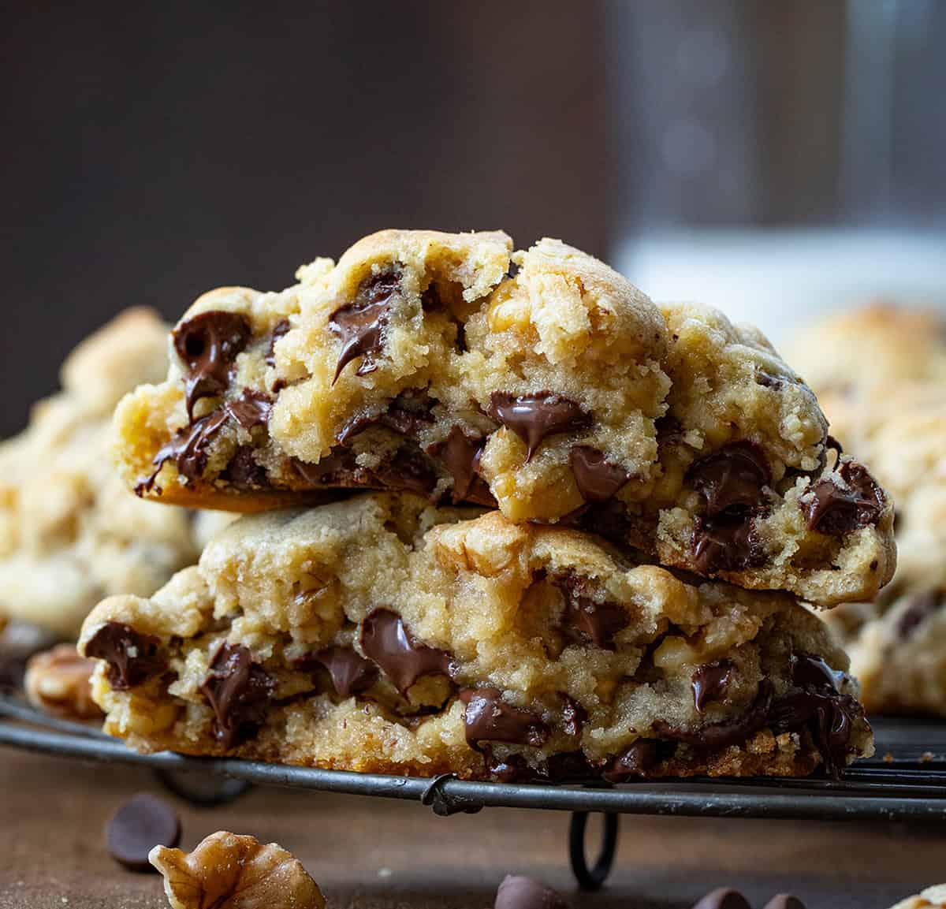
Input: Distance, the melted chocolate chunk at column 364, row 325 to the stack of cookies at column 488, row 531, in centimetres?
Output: 2.9 centimetres.
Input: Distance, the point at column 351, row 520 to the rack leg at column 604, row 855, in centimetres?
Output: 5.8 centimetres.
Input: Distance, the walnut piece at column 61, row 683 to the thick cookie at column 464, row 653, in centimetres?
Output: 8.2 centimetres.
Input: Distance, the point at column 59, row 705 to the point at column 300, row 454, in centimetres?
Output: 7.9 centimetres.
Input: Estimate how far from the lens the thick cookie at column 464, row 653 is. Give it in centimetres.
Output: 23.4 centimetres.
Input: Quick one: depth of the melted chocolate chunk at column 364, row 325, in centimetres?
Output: 23.1 centimetres.
